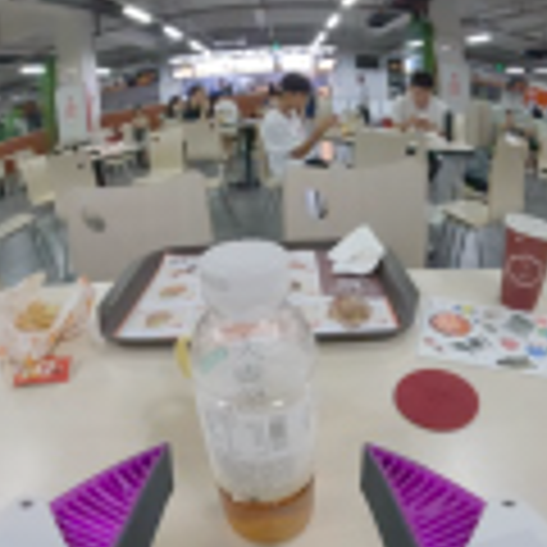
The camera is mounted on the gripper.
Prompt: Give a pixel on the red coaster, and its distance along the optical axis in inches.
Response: (x=435, y=398), 14 inches

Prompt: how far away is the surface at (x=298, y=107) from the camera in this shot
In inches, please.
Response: Maybe 99 inches.

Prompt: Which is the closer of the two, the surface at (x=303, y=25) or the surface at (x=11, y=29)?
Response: The surface at (x=11, y=29) is the nearer one.

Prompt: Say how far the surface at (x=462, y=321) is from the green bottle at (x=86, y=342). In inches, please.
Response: I can't answer that: there isn't a green bottle in the photo.

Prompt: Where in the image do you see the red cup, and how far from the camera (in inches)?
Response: (x=526, y=262), 18 inches

